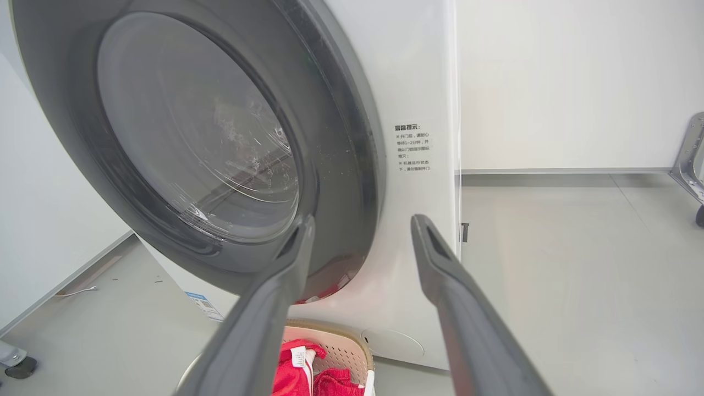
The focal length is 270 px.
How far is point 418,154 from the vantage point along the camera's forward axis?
231 mm

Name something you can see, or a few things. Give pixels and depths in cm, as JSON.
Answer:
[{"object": "door", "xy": [330, 110], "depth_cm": 19.6}]

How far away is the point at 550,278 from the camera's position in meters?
0.566

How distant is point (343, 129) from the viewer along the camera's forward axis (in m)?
0.200

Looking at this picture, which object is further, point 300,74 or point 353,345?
point 353,345

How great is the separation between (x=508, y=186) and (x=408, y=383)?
66.3 cm

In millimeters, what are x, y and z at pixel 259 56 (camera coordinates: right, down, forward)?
(-68, -106, 199)

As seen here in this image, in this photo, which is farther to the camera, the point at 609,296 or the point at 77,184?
the point at 77,184

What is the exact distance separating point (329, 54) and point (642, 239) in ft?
2.690

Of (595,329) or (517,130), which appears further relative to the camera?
(517,130)

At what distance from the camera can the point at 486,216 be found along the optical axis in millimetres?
759

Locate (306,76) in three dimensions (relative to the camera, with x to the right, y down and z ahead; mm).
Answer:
(-31, -87, 191)

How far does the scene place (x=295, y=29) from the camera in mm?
176

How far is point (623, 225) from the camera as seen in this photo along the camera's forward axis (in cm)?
63.2

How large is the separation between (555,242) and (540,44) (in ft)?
1.523

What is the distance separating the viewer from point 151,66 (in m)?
0.304

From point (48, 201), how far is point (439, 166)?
1.138 meters

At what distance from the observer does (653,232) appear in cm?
59.5
